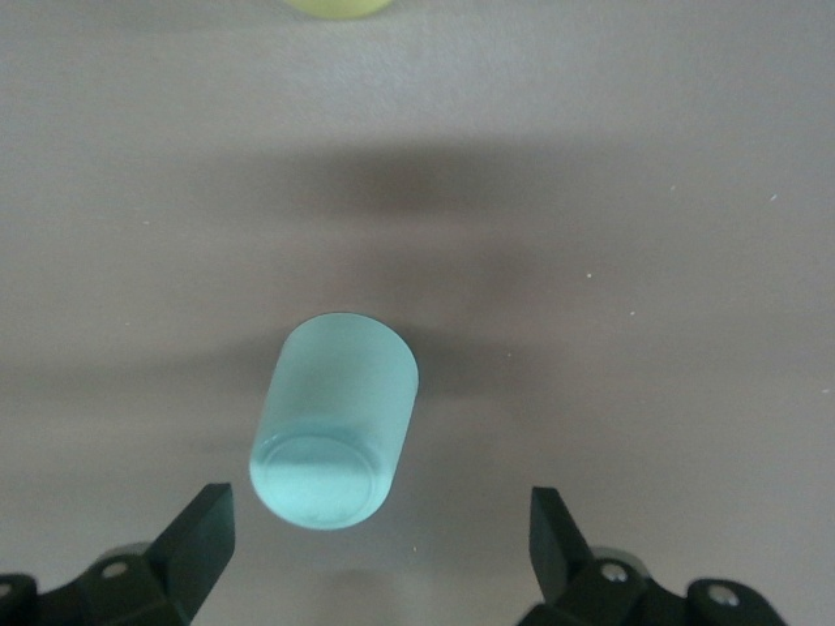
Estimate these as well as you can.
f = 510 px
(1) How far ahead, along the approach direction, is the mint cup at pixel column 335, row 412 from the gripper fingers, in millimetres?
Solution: 35 millimetres.
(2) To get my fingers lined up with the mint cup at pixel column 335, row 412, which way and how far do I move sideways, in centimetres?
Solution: Left 2.2 centimetres.
